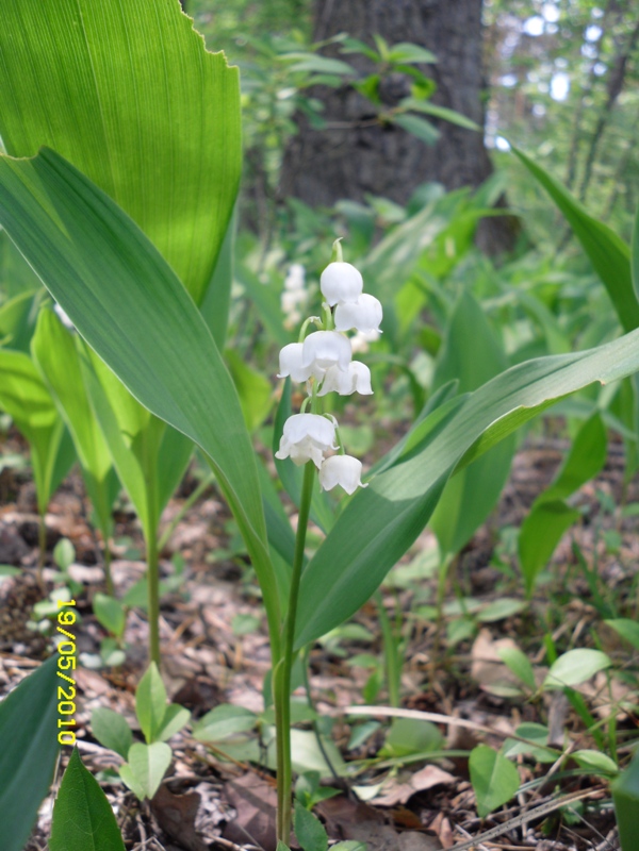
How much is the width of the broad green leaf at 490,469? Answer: 4.4 cm
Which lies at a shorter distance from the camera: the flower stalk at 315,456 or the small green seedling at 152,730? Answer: The flower stalk
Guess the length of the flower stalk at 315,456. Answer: 16.6 cm
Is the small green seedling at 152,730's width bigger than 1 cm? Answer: Yes
